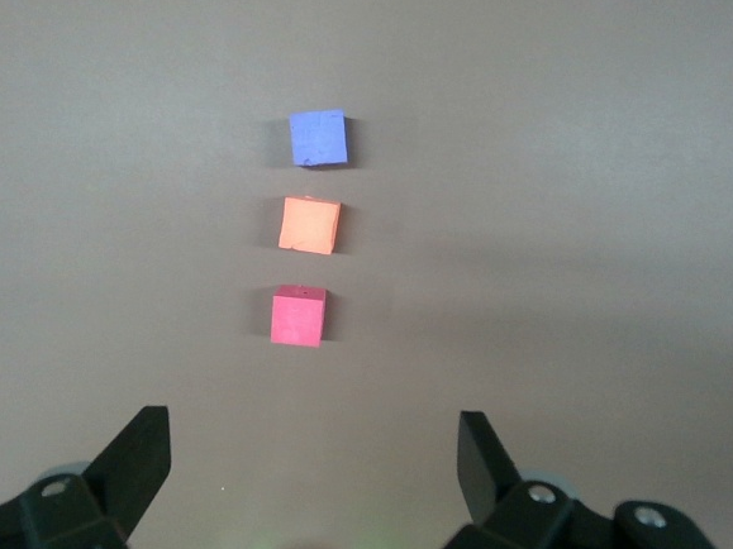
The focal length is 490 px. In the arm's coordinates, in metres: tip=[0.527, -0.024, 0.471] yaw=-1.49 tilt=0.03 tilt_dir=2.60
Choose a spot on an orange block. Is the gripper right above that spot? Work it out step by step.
Orange block: pixel (310, 224)
Spot straight below the gripper: (344, 260)
Offset right in the picture ≈ -0.036 m
Offset up in the picture ≈ 0.051 m
Picture right, in the arm's axes = (cos(yaw), sin(yaw)) = (cos(-1.49), sin(-1.49)) = (0.081, -0.997)
Picture up, in the arm's axes = (-sin(yaw), cos(yaw)) = (0.997, 0.081)
Move = offset right × picture right + offset up × picture up = -0.036 × (0.081, -0.997) + 0.051 × (0.997, 0.081) = (0.048, 0.040) m
Target = tip + move = (0.527, -0.024) + (0.048, 0.040) = (0.575, 0.016) m
Distance to move = √(0.048² + 0.040²) = 0.062 m
Lined up (within 0.02 m)? 0.062 ≥ 0.02, so no
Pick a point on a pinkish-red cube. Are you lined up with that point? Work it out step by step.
Pinkish-red cube: pixel (298, 316)
Spot straight below the gripper: (344, 260)
Offset right in the picture ≈ -0.055 m
Offset up in the picture ≈ -0.061 m
Picture right, in the arm's axes = (cos(yaw), sin(yaw)) = (cos(-1.49), sin(-1.49)) = (0.081, -0.997)
Picture up, in the arm's axes = (-sin(yaw), cos(yaw)) = (0.997, 0.081)
Move = offset right × picture right + offset up × picture up = -0.055 × (0.081, -0.997) + (-0.061) × (0.997, 0.081) = (-0.065, 0.050) m
Target = tip + move = (0.527, -0.024) + (-0.065, 0.050) = (0.462, 0.026) m
Distance to move = √((-0.065)² + 0.050²) = 0.082 m
Lined up (within 0.02 m)? 0.082 ≥ 0.02, so no
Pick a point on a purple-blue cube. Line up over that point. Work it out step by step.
Purple-blue cube: pixel (319, 137)
Spot straight below the gripper: (344, 260)
Offset right in the picture ≈ -0.023 m
Offset up in the picture ≈ 0.150 m
Picture right, in the arm's axes = (cos(yaw), sin(yaw)) = (cos(-1.49), sin(-1.49)) = (0.081, -0.997)
Picture up, in the arm's axes = (-sin(yaw), cos(yaw)) = (0.997, 0.081)
Move = offset right × picture right + offset up × picture up = -0.023 × (0.081, -0.997) + 0.150 × (0.997, 0.081) = (0.148, 0.035) m
Target = tip + move = (0.527, -0.024) + (0.148, 0.035) = (0.675, 0.011) m
Distance to move = √(0.148² + 0.035²) = 0.152 m
Already lined up (within 0.02 m)? 0.152 ≥ 0.02, so no
